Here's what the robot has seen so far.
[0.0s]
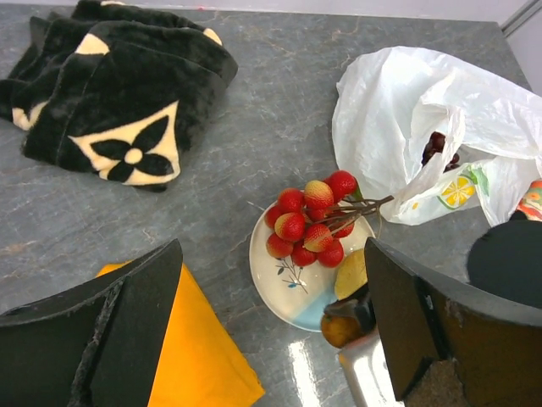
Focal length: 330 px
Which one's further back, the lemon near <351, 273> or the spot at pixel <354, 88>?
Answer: the spot at pixel <354, 88>
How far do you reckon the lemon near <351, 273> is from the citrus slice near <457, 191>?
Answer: 22.2 cm
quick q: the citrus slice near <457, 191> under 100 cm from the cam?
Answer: yes
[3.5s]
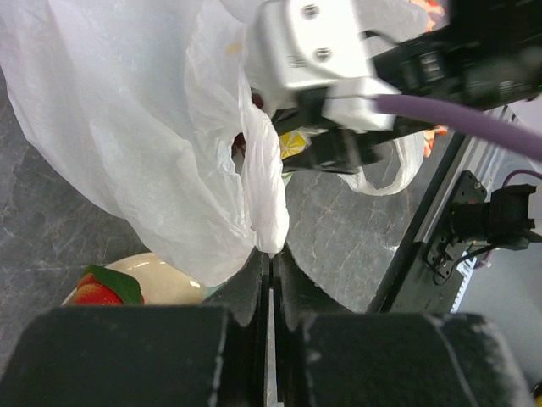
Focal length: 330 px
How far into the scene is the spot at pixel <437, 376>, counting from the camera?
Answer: 3.0 cm
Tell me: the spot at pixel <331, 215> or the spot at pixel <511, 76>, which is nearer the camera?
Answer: the spot at pixel <511, 76>
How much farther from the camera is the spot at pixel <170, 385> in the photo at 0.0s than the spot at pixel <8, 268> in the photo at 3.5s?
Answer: 7.8 cm
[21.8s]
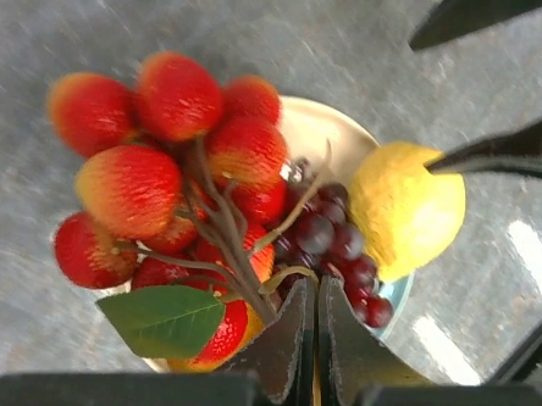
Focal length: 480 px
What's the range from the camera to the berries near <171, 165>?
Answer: 21.1 cm
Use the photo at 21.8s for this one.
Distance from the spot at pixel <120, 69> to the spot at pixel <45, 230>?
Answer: 10.3 cm
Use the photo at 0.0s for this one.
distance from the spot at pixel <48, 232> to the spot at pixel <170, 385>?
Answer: 24.3 cm
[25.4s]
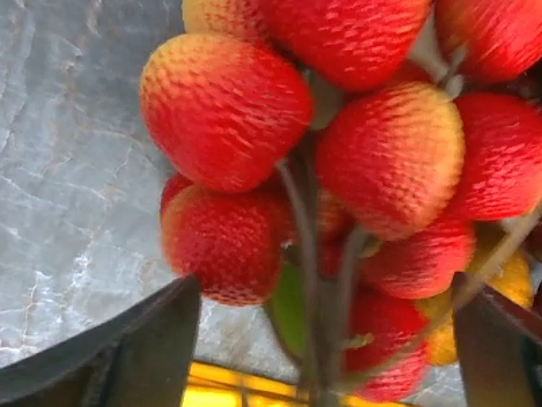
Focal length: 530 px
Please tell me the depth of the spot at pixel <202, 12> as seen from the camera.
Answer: 14.1 cm
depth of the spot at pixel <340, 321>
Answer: 14.4 cm
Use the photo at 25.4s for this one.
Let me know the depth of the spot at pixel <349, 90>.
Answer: 12.7 cm
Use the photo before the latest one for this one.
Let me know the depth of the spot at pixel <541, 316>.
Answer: 41.1 cm
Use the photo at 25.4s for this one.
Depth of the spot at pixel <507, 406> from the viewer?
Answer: 9.8 cm
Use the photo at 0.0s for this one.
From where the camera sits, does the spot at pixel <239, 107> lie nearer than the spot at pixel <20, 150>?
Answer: no
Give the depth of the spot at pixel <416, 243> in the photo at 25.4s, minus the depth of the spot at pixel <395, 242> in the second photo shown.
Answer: -37.8 cm
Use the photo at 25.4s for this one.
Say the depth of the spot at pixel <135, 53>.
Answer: 19.0 cm
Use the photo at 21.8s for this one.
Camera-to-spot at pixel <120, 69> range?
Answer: 29.0 cm
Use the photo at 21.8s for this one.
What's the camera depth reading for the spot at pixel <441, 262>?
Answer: 37.1 cm
